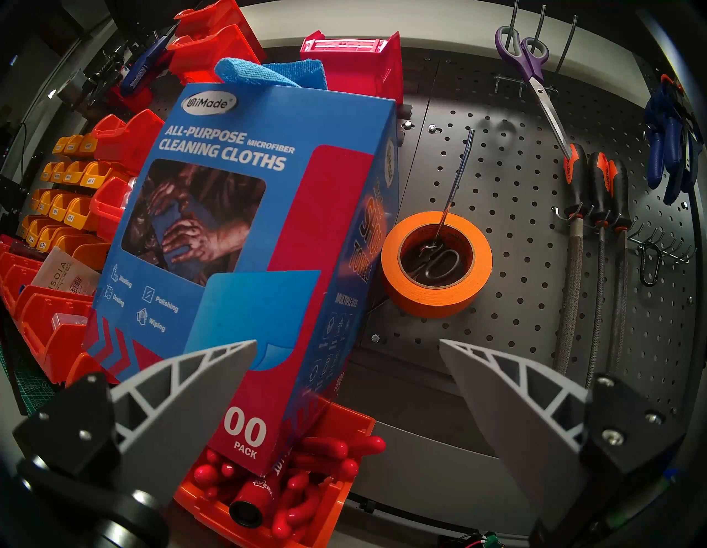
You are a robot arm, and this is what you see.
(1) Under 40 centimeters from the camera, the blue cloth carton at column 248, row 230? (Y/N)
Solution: Y
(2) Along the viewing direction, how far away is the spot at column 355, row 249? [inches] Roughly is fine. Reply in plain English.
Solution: Looking through the camera, the spot at column 355, row 249 is about 7 inches away.
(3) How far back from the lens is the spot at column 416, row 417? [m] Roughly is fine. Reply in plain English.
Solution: The camera is separated from the spot at column 416, row 417 by 0.29 meters.
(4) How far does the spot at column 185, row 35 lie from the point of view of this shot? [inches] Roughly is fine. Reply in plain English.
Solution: From where the picture was taken, the spot at column 185, row 35 is about 14 inches away.
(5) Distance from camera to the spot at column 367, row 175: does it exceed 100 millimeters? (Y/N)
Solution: Y
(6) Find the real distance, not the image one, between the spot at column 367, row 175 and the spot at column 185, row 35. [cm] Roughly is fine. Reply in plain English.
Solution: The straight-line distance between the spot at column 367, row 175 and the spot at column 185, row 35 is 48 centimeters.
